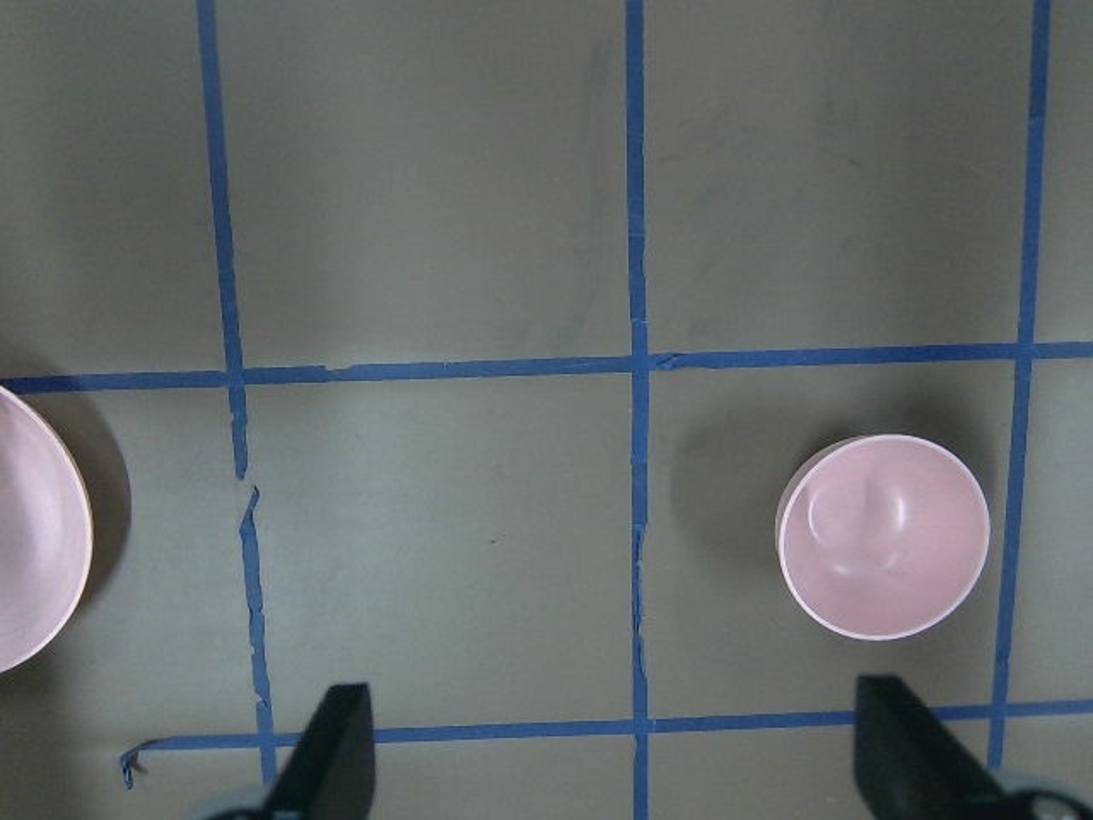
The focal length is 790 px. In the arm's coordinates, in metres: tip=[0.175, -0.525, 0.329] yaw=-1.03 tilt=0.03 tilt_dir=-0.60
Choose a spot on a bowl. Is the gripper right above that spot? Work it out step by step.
Bowl: pixel (883, 537)
Spot straight below the gripper: (560, 458)
Gap right in the picture ≈ 0.199 m
Gap up in the picture ≈ -0.054 m
Picture right, in the arm's axes = (cos(yaw), sin(yaw)) = (cos(-1.03), sin(-1.03)) = (0.515, -0.857)
Picture up, in the arm's axes = (-sin(yaw), cos(yaw)) = (0.857, 0.515)
Move = gap right × picture right + gap up × picture up = 0.199 × (0.515, -0.857) + (-0.054) × (0.857, 0.515) = (0.056, -0.198) m
Target = tip + move = (0.175, -0.525) + (0.056, -0.198) = (0.231, -0.723) m
Distance to move = √(0.056² + (-0.198)²) = 0.206 m
Lined up (within 0.02 m)? 0.206 ≥ 0.02, so no
